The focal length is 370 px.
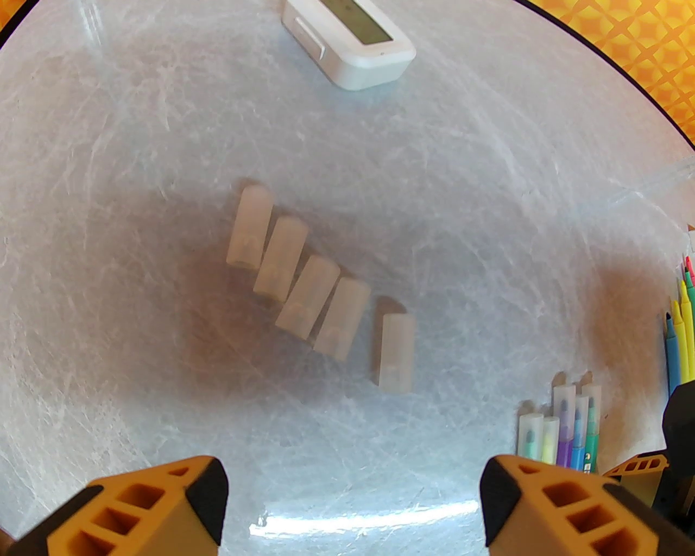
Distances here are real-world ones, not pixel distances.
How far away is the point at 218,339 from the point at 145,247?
0.057 meters

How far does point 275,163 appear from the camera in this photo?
6.90 inches

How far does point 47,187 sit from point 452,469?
0.274m

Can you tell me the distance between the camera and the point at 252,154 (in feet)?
0.567

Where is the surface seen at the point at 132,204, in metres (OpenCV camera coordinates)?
(-0.106, -0.044, 0.154)

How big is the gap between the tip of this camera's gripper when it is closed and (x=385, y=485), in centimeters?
9.4

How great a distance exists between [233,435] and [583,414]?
8.46 inches

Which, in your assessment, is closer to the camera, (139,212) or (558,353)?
(139,212)

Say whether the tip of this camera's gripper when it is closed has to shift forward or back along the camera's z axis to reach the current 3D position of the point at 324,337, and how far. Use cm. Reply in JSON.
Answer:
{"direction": "forward", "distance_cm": 7.1}

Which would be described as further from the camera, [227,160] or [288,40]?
[288,40]

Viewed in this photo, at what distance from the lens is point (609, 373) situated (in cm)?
21.7

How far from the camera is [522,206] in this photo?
212 millimetres

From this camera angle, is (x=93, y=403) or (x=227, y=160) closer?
(x=93, y=403)

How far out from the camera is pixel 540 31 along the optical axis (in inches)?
10.75

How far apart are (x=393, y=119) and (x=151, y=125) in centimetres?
14.0

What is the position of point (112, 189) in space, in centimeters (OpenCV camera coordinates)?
(-11.9, -5.3, 15.2)

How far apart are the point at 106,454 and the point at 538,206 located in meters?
0.294

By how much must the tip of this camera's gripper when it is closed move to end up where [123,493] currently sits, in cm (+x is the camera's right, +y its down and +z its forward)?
(-4.6, 0.0, -3.1)

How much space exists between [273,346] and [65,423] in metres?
0.119

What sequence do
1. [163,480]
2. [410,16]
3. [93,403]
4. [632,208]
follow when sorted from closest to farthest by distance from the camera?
[163,480]
[93,403]
[410,16]
[632,208]

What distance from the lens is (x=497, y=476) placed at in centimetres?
7.8

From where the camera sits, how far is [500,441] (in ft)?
0.606

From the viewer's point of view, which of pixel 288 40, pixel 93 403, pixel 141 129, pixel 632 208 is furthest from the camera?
pixel 632 208

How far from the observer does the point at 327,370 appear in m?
0.167

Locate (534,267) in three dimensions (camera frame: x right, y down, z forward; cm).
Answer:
(11.9, -1.6, 20.7)

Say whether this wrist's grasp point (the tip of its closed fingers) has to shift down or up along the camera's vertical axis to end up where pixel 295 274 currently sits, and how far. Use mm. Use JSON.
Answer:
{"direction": "up", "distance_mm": 54}

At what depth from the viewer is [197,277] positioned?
0.519 feet
